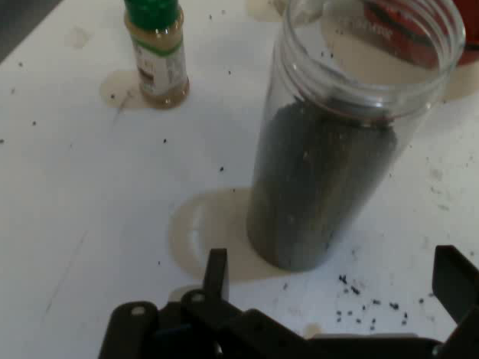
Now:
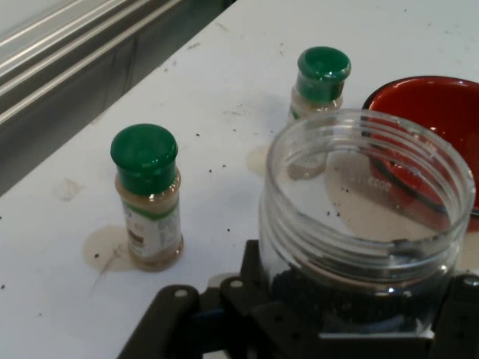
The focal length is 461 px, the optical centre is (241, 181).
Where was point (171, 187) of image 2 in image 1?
[175, 23]
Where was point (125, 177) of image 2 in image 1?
[132, 12]
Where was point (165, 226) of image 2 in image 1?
[172, 63]
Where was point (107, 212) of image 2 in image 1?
[117, 58]
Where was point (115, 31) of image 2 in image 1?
out of view
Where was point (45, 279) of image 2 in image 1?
[70, 116]
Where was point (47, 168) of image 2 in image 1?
[56, 18]
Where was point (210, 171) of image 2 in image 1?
[211, 17]
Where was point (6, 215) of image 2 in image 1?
[25, 62]
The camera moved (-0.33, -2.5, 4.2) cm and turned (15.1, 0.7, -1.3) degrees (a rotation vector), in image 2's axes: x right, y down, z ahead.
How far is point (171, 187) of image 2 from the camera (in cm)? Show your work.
Same point in image 1: (175, 23)
Lens distortion: small
Corrected for the turn = (175, 23) rotated by (-15.1, -0.7, 1.3) degrees = (175, 149)
Shift in y = 149 - 187 = -38 px
Pixels from centre = 149 - 181 = -32 px
Depth = (focal length * move down - pixels from centre * move ahead) / shift = (461 * (-2.5) - (-32) * 4.2) / (-38) = (-1152.5 - (-134.4)) / (-38) = -1018.1 / (-38) = 26.8 cm
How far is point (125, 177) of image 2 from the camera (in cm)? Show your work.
Same point in image 1: (132, 12)
Lens distortion: small
Corrected for the turn = (132, 12) rotated by (-15.1, -0.7, 1.3) degrees = (135, 138)
Shift in y = 138 - 177 = -39 px
Pixels from centre = 138 - 181 = -43 px
Depth = (focal length * move down - pixels from centre * move ahead) / shift = (461 * (-2.5) - (-43) * 4.2) / (-39) = (-1152.5 - (-180.6)) / (-39) = -971.9 / (-39) = 24.9 cm
